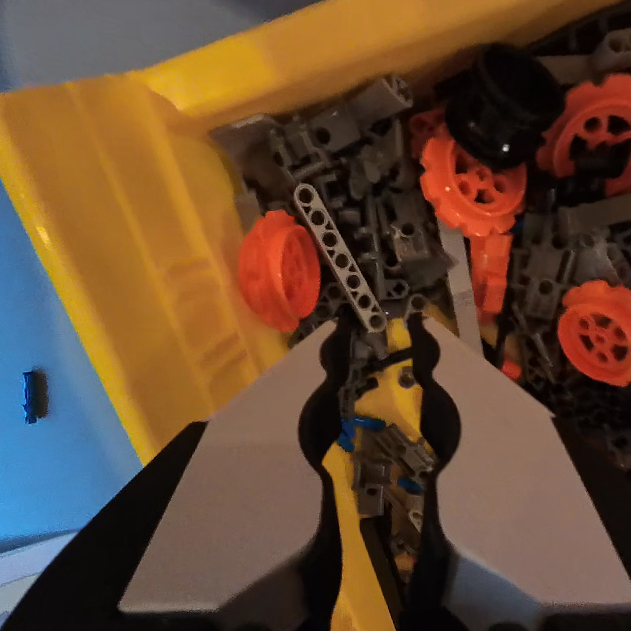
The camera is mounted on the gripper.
**Question:** Which is the more distant of the spot at pixel (x=71, y=426) and the spot at pixel (x=474, y=282)?
**Answer:** The spot at pixel (x=71, y=426).

**Question:** What's the range from the camera to the spot at pixel (x=199, y=217) in m?
**Answer:** About 0.157 meters.

**Question:** I want the one farther from the camera, the spot at pixel (x=390, y=287) or the spot at pixel (x=238, y=60).
**Answer:** The spot at pixel (x=390, y=287).

**Question:** Looking at this photo, is the spot at pixel (x=250, y=340) farther from the camera than the spot at pixel (x=129, y=544)?
**Answer:** Yes.

**Question:** Estimate the true distance between the spot at pixel (x=474, y=282) and the spot at pixel (x=129, y=544). [m]
**Answer:** About 0.146 meters.

**Question:** Between the spot at pixel (x=199, y=217) and the spot at pixel (x=71, y=426), what's the distance in m?
**Answer:** About 0.142 meters.

